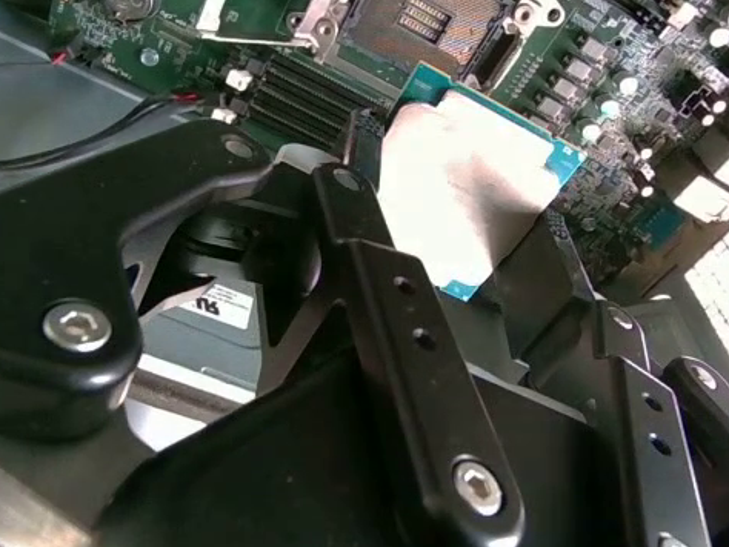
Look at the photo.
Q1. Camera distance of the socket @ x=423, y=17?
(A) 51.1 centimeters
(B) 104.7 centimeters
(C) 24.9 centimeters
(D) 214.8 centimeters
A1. C

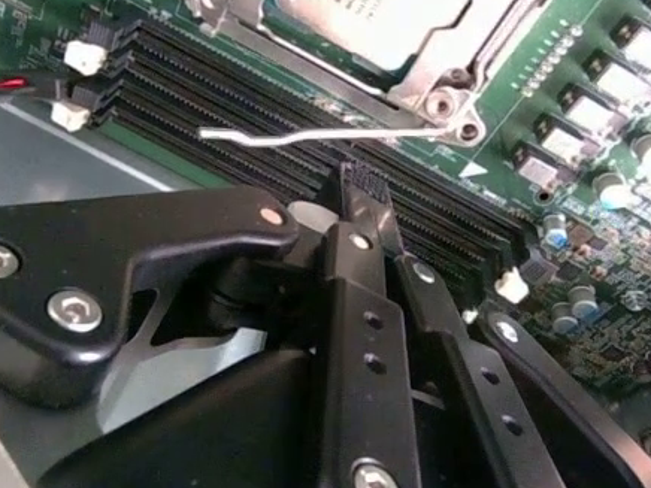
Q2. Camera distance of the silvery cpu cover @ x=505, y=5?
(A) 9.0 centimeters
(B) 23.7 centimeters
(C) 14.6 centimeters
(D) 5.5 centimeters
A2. C

